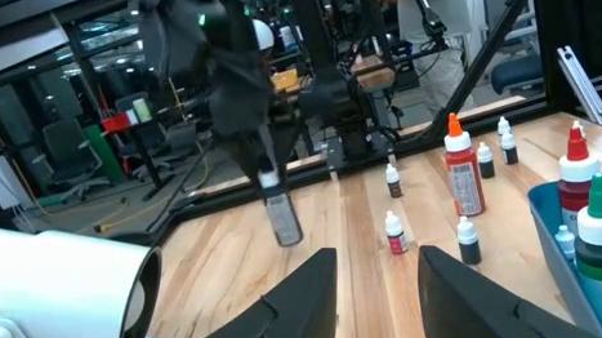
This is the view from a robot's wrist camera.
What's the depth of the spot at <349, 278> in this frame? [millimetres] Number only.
443

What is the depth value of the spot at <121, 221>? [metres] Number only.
3.101

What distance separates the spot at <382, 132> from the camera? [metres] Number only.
0.762

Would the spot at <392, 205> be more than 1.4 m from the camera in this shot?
No.

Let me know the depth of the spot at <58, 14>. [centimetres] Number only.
420.3

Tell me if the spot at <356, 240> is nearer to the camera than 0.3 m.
No.

